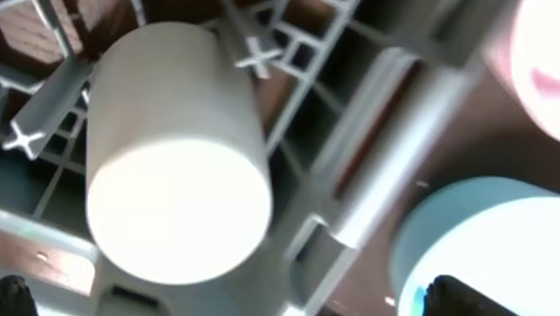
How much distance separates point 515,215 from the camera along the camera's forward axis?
257 millimetres

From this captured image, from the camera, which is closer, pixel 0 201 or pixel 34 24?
pixel 0 201

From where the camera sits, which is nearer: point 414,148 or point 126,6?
point 414,148

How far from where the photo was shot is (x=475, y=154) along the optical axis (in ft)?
0.90

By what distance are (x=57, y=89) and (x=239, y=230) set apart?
8.4 centimetres

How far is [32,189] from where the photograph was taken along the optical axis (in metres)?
0.20

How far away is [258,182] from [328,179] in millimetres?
51

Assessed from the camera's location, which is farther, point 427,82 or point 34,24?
point 34,24

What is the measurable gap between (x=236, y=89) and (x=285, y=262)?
0.07 meters

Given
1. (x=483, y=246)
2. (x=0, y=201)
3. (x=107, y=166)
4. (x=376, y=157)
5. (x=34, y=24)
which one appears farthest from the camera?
(x=483, y=246)

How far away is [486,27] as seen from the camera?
140mm

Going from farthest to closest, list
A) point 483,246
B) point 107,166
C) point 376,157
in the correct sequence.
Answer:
point 483,246 → point 376,157 → point 107,166

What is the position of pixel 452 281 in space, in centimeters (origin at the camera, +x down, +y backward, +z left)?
(2.3, -9.5, -3.2)

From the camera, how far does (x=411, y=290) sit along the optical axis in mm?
245

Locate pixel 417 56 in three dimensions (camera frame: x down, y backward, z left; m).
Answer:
(-0.033, -0.157, -0.044)

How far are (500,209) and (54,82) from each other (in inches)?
8.01

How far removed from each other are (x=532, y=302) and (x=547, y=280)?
1.5 cm

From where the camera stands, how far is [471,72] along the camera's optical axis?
0.14 m

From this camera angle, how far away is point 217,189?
0.14 meters

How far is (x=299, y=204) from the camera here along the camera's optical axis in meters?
0.19

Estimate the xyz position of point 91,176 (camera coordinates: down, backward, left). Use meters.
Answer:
(0.006, -0.136, 0.056)

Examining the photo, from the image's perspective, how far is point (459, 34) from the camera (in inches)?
5.82

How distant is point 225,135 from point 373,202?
0.05 m
